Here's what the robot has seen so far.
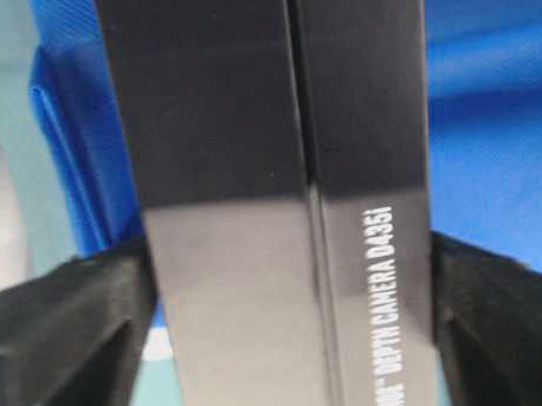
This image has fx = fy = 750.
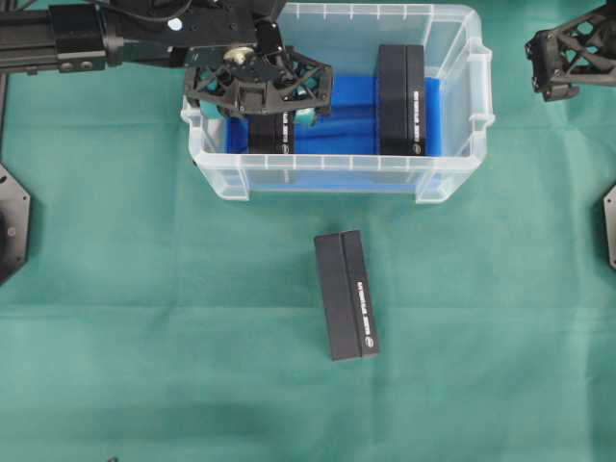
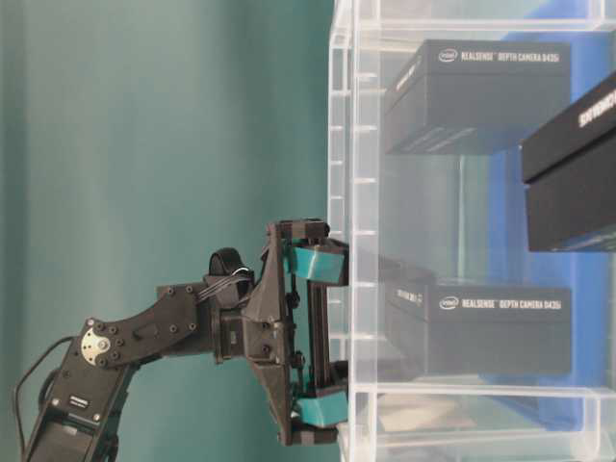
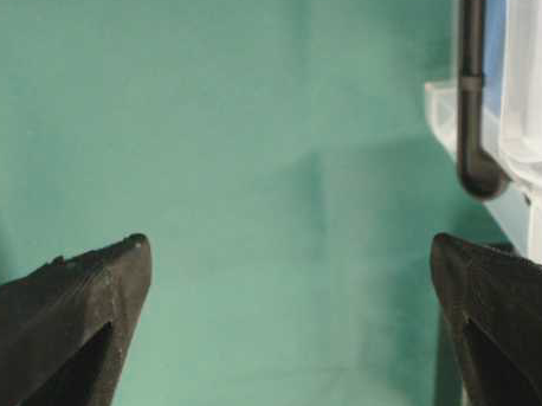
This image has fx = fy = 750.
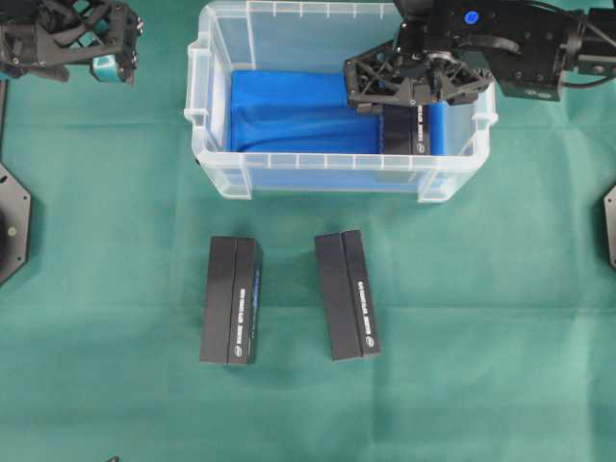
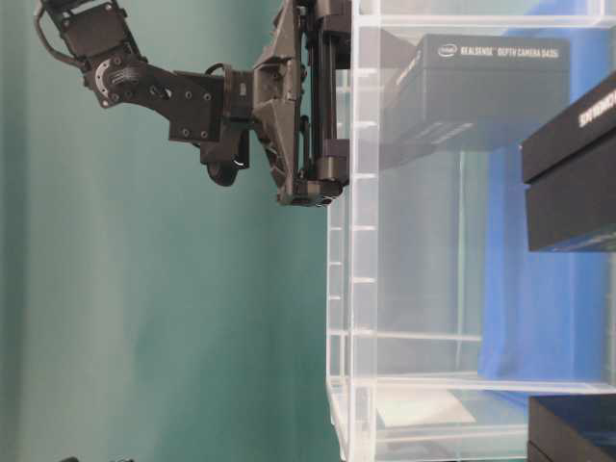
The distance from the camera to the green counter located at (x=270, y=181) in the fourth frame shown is 39.4 cm.
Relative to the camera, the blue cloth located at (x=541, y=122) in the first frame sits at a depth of 23.1 cm.
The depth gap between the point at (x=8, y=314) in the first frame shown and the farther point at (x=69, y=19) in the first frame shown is 9.3 cm.
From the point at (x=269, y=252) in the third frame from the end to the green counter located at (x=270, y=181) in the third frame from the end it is 4.3 cm.
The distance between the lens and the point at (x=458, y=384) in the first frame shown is 14.0 cm.
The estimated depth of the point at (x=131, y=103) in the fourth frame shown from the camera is 36.9 cm.
